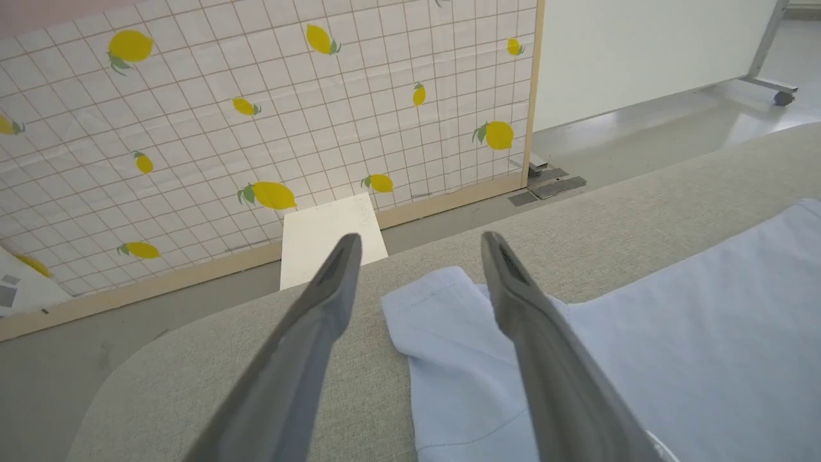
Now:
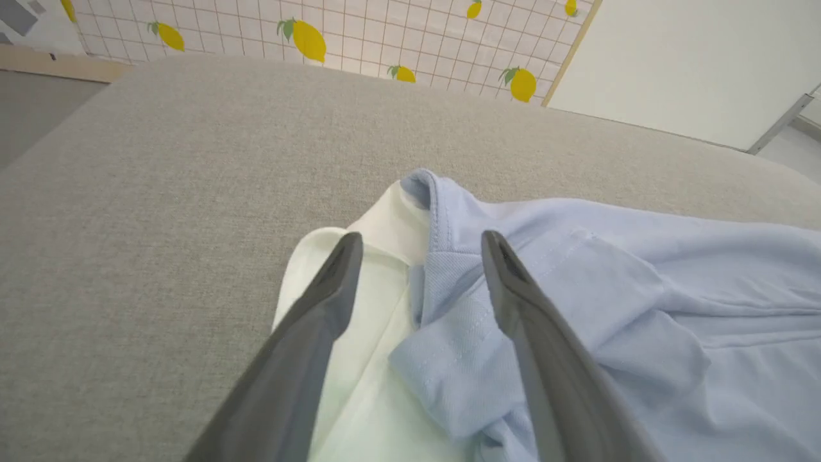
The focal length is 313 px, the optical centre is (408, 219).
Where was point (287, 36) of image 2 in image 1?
[251, 200]
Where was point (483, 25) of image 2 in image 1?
[434, 104]
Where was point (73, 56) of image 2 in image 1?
[62, 303]
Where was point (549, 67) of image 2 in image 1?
[517, 107]
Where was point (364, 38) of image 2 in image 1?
[325, 168]
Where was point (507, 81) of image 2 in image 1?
[481, 139]
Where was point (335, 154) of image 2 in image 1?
out of view
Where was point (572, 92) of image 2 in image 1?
[548, 109]
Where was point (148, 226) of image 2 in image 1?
out of view
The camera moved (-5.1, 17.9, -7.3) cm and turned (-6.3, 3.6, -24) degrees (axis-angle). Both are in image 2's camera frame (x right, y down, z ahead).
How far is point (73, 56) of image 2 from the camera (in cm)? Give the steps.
In image 1: (62, 303)
Lens distortion: too large to triangulate
Estimated depth ≈ 77.9 cm
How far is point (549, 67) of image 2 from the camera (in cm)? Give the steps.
In image 1: (517, 107)
Lens distortion: small
Corrected for the turn = (517, 107) rotated by (6.3, -3.6, 24) degrees = (543, 123)
Shift in y = 123 - 67 = 56 px
Pixels from centre = 123 - 219 = -96 px
Depth = (focal length · move down - pixels from centre · move ahead) / shift = (313 · 17.9 - (-96) · (-7.3)) / 56 = (5602.7 - 700.8) / 56 = 4901.9 / 56 = 87.5 cm
